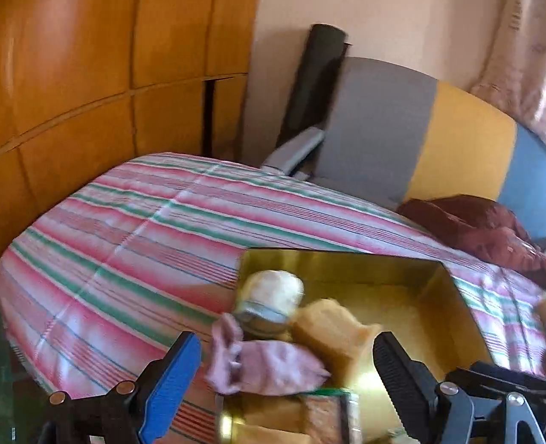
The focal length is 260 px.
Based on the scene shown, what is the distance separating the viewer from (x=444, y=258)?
39.8 cm

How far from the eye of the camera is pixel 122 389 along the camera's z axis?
0.210ft

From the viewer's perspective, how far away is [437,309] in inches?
11.78

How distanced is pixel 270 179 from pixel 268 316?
365 mm

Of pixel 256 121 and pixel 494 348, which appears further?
pixel 256 121

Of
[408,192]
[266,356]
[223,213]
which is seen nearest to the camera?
[266,356]

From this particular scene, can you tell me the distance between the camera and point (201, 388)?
0.204 m

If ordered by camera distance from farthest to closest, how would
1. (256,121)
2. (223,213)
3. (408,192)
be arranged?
1. (256,121)
2. (408,192)
3. (223,213)

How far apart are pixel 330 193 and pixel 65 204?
0.564m

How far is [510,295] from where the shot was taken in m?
0.335

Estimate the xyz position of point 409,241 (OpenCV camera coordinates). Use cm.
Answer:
(24.4, 2.9, 42.4)

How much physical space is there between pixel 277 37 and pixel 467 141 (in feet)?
3.287

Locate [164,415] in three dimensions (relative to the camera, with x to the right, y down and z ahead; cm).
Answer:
(-3.8, 6.3, 6.5)

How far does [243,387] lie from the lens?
0.169 m

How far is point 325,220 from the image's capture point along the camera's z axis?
17.70 inches

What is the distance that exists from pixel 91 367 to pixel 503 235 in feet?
2.226

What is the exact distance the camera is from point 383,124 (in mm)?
891

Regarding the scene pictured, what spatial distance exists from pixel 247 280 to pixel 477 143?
1009 millimetres

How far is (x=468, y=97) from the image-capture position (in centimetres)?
73.0

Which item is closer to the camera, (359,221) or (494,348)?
(494,348)

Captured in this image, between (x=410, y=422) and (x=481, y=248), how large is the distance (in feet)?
1.618

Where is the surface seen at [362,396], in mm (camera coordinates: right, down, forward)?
(88, 170, 206)

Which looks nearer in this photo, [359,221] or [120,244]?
[120,244]
